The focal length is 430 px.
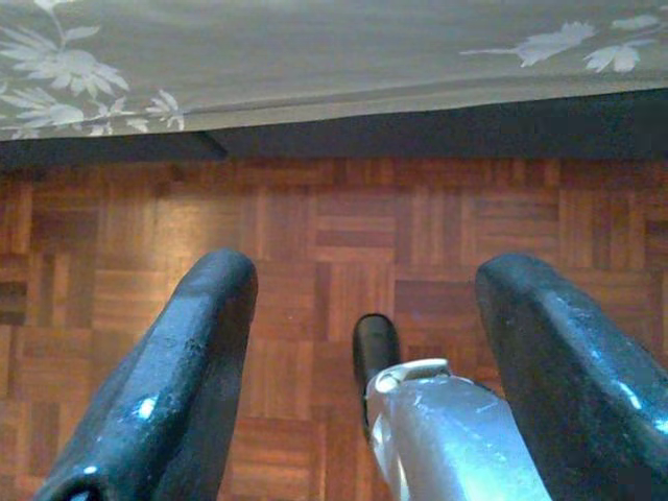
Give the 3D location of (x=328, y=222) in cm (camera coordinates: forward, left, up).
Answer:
(68.0, 1.4, 4.3)

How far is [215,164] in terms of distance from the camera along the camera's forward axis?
0.697 meters

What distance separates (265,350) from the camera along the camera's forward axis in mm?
681

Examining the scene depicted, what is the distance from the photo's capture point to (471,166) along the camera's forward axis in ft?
2.181

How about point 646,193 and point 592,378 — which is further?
point 646,193

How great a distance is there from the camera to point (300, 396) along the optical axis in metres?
0.671

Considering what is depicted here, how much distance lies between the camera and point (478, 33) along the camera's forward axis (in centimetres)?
32.0

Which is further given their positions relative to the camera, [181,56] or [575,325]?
[181,56]

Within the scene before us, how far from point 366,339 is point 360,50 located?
0.429 metres

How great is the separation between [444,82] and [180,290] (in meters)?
0.366

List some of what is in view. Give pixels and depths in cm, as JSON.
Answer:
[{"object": "parquet floor", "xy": [314, 231], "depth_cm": 68.2}]

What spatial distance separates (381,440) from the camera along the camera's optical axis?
1.152 feet

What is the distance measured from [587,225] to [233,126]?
1.798 feet

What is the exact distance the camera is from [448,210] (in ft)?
2.181

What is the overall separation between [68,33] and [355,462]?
0.656 m

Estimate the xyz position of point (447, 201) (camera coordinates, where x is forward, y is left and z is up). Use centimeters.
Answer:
(66.5, -17.6, 7.6)

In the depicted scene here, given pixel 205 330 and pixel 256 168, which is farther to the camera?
pixel 256 168

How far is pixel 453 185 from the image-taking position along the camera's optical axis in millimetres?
665
